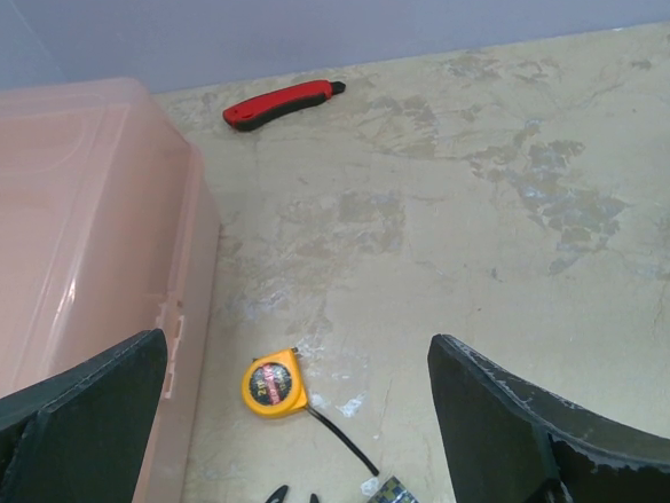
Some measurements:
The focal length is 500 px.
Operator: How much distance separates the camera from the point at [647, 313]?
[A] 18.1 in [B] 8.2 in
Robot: [A] 18.1 in
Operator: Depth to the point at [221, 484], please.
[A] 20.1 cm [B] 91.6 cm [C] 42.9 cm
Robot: [C] 42.9 cm
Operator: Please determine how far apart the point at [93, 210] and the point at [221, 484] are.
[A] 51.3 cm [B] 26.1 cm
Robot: [B] 26.1 cm
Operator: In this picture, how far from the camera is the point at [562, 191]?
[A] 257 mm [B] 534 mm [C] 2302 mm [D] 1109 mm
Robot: [B] 534 mm
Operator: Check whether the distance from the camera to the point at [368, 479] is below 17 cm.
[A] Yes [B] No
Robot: [B] No
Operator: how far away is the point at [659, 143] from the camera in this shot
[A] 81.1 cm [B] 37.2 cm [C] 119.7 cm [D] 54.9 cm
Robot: [D] 54.9 cm
